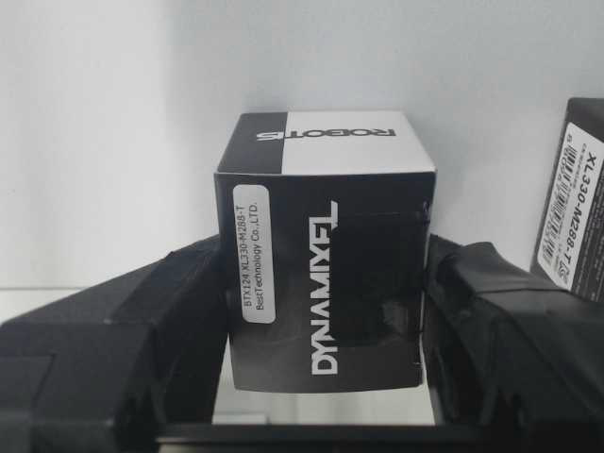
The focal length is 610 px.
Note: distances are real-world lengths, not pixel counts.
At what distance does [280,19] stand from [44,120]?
7.5cm

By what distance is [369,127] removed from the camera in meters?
0.151

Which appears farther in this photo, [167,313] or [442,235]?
[442,235]

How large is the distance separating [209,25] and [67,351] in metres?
0.106

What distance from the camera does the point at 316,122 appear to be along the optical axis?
157 mm

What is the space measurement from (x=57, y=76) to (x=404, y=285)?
0.112 meters

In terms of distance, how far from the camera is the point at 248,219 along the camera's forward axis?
0.419ft

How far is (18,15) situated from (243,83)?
0.198 feet

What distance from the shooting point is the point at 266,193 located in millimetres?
125

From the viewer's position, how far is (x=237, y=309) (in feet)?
0.453

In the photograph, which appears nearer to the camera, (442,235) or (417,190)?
(417,190)

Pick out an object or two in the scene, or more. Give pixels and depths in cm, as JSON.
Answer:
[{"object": "box", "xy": [327, 256], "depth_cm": 13.1}]

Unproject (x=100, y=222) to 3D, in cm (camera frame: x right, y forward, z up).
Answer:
(-6.3, 19.5, 0.4)

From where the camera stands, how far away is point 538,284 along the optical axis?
0.108m

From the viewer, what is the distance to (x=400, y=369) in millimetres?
145

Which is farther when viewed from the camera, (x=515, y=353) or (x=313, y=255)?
(x=313, y=255)

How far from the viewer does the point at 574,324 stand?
8.9 centimetres

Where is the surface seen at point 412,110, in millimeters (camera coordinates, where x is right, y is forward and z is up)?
(32, 174, 35)
